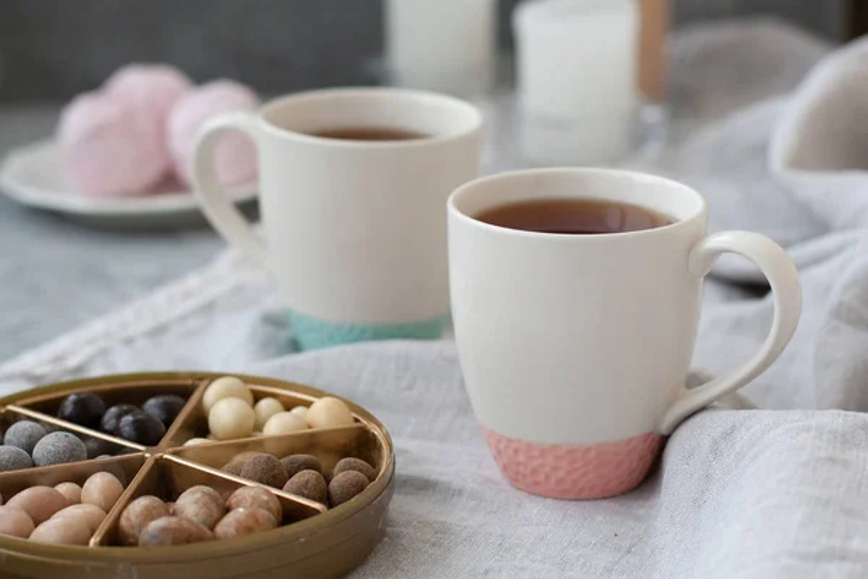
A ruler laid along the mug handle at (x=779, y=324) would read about 0.072 m.
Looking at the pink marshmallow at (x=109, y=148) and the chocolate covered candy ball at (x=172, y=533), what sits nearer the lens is the chocolate covered candy ball.
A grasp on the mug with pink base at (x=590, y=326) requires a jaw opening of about 0.105 m.
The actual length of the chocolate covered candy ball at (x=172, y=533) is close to 0.021 m.
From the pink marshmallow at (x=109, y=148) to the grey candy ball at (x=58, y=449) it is 0.375 m.
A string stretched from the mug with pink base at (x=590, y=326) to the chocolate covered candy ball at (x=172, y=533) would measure 0.154 m.
